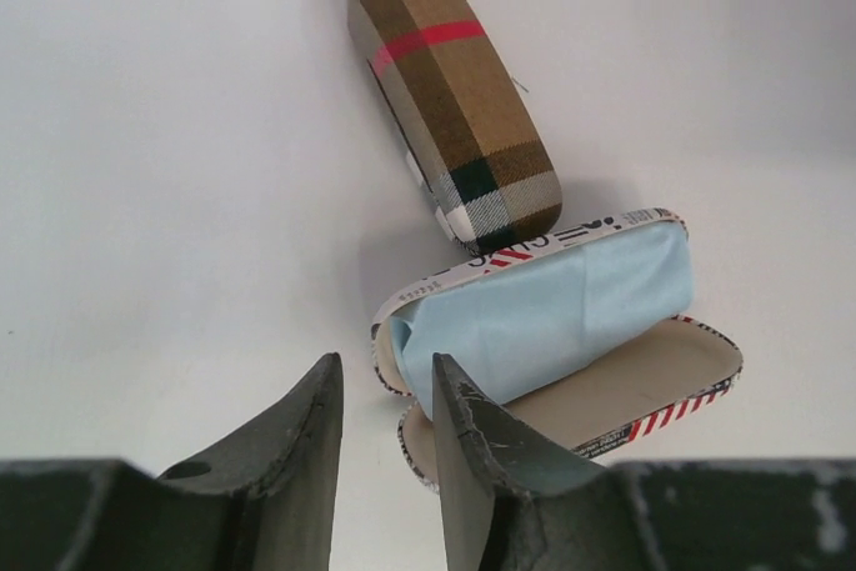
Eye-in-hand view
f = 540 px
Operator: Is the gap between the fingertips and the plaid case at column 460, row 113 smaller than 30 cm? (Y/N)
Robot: Y
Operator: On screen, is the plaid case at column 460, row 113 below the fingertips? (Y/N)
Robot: N
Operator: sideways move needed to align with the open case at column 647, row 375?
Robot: Right: 11.9 cm
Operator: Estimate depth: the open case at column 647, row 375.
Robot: 24.6 cm
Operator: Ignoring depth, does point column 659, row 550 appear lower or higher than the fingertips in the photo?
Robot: Lower
